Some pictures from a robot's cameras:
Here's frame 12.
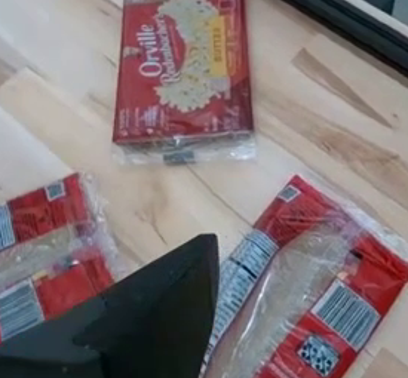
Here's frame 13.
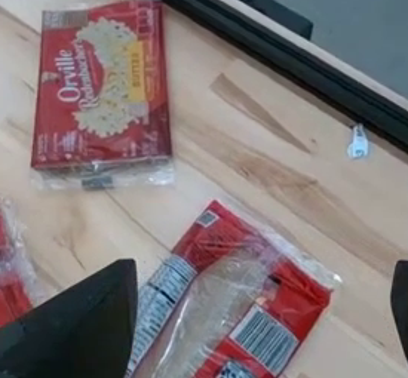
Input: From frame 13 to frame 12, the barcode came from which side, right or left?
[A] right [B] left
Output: B
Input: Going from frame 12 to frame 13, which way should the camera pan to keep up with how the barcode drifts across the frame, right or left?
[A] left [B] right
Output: A
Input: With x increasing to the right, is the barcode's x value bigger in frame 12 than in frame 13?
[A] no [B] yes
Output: B
